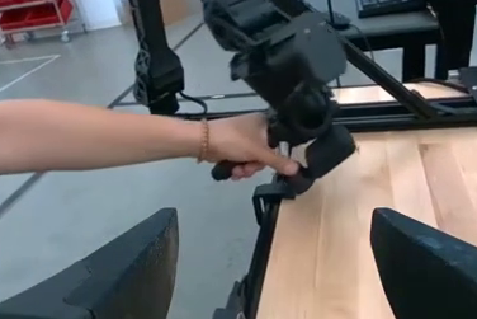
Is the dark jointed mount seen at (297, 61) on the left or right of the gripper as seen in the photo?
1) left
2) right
2
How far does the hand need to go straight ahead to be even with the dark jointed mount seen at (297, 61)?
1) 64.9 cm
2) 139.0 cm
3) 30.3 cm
3
